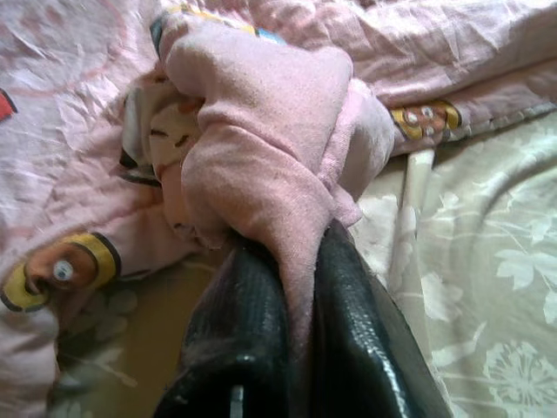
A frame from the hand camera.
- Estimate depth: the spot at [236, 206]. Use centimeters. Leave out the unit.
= 7
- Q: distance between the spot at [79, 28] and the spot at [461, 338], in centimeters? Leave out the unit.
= 52
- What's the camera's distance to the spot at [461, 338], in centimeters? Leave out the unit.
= 29
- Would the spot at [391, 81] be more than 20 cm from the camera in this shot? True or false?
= True
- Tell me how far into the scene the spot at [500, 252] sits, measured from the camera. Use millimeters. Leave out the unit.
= 320
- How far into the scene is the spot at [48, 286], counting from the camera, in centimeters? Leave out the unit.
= 23
